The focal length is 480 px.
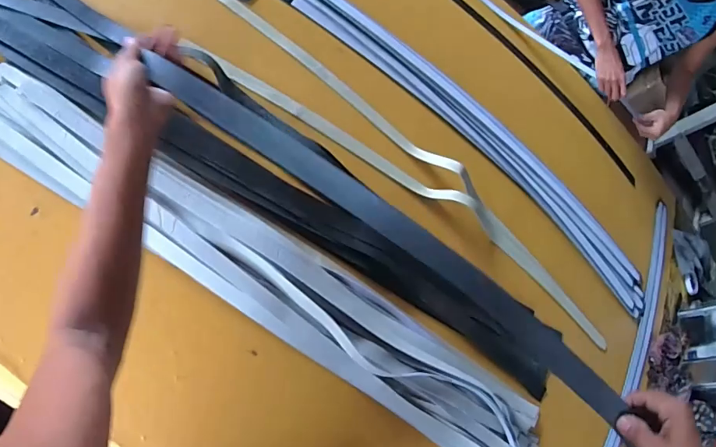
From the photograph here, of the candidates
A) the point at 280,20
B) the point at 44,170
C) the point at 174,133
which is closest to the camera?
the point at 44,170

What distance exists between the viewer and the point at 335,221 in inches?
28.18

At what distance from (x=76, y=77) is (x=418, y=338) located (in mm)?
640

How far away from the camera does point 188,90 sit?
0.483m

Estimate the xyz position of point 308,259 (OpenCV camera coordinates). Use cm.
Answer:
(-6.9, 5.0, 67.2)

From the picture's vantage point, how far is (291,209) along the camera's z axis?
690mm

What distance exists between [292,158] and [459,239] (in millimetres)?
427

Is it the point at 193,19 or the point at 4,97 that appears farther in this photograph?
the point at 193,19

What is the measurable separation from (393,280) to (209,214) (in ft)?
0.960

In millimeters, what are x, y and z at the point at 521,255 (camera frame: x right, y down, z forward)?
(319, 61, 882)

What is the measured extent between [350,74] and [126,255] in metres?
0.525

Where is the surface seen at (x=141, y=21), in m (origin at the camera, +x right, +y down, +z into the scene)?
(-0.322, -0.320, 0.643)

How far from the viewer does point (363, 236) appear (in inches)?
28.83

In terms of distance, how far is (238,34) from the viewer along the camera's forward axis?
0.721 metres

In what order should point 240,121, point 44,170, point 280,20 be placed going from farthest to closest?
point 280,20, point 44,170, point 240,121

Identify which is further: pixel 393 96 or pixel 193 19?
pixel 393 96

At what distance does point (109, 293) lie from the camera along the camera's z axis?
0.383 meters

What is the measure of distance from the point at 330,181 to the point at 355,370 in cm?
30.6

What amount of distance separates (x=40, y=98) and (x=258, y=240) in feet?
1.217

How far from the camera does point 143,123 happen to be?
43.6 centimetres

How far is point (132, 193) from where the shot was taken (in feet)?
1.384

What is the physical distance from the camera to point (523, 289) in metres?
0.840

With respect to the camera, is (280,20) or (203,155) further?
(280,20)
